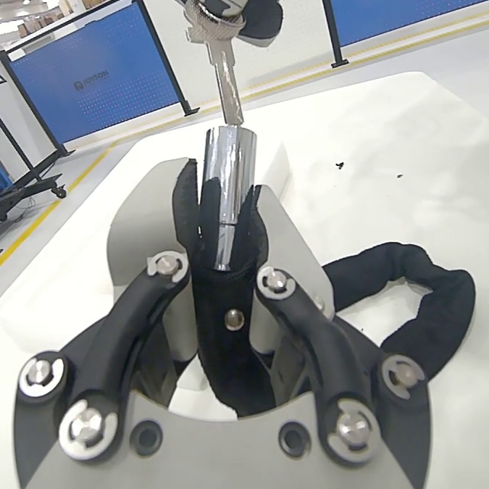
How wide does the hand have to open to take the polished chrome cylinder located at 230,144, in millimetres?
15 mm
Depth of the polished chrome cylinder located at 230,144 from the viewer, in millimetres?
123 mm
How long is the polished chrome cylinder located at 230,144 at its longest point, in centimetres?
5.1 cm
